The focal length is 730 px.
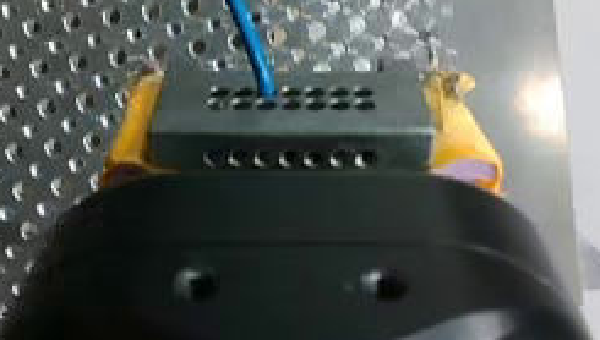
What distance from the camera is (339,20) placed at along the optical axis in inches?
13.93

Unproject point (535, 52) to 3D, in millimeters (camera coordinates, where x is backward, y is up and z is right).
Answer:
(-355, 56, 112)

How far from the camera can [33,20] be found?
35.7cm

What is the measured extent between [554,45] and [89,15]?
22.6 centimetres

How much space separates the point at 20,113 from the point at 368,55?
17.6 centimetres

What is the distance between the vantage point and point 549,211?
36.6cm

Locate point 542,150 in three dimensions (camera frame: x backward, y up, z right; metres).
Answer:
(-0.361, 0.010, 0.117)

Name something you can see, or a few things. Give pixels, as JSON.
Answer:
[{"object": "connector", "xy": [290, 128]}]

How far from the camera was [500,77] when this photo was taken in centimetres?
35.7

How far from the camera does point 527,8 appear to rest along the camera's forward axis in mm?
352

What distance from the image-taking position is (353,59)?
35.7cm

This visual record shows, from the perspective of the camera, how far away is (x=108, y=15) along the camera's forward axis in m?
0.358

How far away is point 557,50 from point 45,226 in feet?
0.878

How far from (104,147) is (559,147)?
0.734 ft

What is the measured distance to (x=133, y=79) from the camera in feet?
1.178
